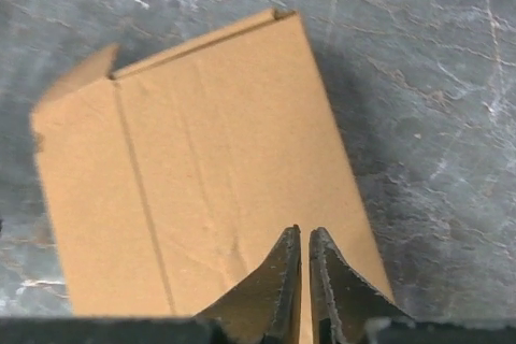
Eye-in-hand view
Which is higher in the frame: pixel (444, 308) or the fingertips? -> the fingertips
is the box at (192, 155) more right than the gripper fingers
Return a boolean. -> false
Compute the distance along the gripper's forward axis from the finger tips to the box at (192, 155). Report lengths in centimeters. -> 5.7 centimeters
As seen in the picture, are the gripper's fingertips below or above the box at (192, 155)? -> below
